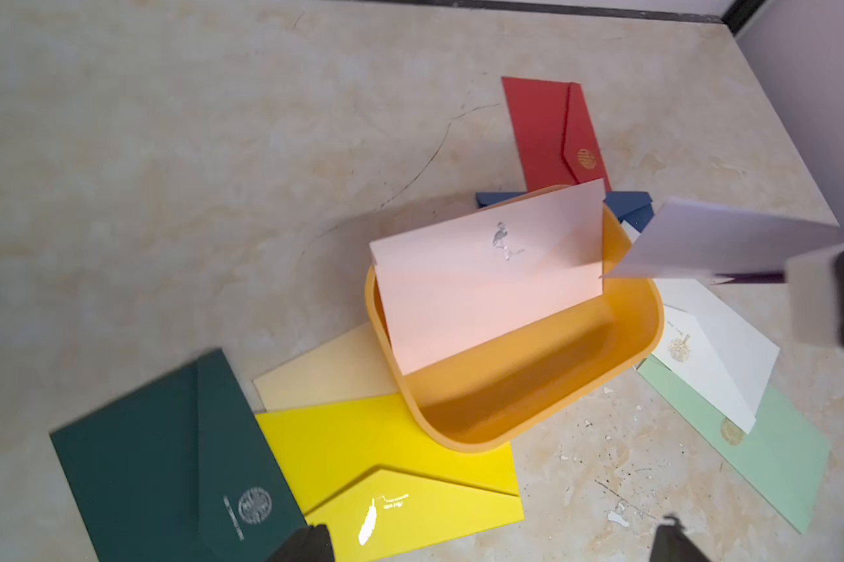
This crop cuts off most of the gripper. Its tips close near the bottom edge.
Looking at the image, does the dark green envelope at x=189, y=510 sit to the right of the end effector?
no
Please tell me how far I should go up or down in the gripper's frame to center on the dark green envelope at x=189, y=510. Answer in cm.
Shift 16.1 centimeters down.
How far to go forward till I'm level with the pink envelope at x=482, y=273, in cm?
Approximately 26.4 centimeters.
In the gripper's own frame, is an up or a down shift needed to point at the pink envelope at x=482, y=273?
Shift down.
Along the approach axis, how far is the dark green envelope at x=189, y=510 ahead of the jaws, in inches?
Something like 5.6 inches.
